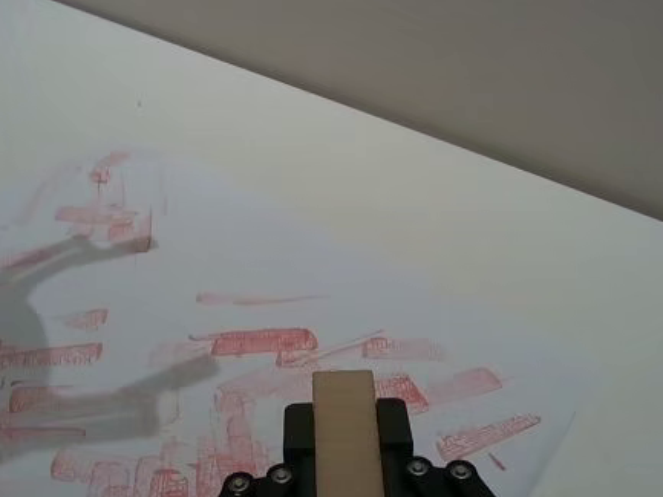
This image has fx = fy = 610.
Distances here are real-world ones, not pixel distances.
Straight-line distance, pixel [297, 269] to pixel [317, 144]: 111 millimetres.
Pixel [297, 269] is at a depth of 282 millimetres.
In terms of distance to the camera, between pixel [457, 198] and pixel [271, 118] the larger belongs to pixel [271, 118].
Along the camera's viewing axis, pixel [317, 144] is 365 millimetres out.
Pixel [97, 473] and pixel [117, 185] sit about 173 millimetres from each other.
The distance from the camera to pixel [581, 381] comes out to 243 millimetres.
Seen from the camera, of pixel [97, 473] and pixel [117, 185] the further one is pixel [117, 185].
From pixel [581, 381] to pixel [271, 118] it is 242 millimetres.
